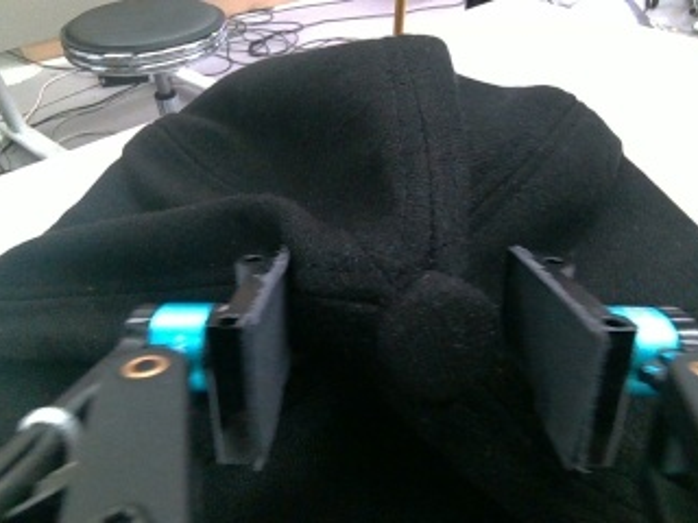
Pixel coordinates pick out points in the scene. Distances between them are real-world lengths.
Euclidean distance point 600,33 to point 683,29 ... 243.8 centimeters
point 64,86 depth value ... 183.8 centimeters
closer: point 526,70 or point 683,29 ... point 526,70
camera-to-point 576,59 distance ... 40.6 centimeters
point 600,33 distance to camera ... 45.7 centimeters
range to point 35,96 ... 176.9 centimeters
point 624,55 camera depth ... 41.6 centimeters
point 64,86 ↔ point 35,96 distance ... 11.6 centimeters
